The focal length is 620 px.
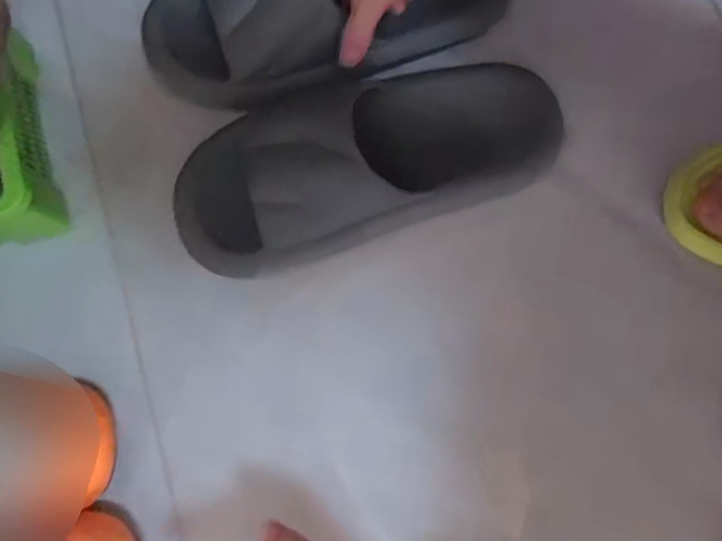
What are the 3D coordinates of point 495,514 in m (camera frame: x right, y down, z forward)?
(0.102, 0.183, 0.477)

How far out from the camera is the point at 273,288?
49.8 cm

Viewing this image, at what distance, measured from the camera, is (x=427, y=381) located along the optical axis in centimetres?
50.3

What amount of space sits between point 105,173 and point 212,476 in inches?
9.96

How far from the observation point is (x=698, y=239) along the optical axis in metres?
0.47

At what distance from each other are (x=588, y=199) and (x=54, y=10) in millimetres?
491

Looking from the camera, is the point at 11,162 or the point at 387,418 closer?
the point at 11,162

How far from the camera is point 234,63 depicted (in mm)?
491

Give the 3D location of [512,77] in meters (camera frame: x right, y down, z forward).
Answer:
(0.127, -0.162, 0.504)

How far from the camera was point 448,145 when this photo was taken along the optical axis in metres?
0.47

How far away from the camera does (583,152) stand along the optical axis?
1.641ft

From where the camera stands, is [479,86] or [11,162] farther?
[479,86]

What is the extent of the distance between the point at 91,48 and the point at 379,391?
1.267 feet

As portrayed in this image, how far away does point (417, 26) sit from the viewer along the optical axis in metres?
0.50

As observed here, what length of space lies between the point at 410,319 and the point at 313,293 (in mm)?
81

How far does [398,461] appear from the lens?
0.49 metres

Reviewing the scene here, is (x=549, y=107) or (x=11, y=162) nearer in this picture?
(x=11, y=162)

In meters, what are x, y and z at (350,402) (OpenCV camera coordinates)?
(-0.007, 0.103, 0.499)

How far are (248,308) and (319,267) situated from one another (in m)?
0.06

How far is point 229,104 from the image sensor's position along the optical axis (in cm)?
50.5

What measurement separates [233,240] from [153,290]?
0.08m
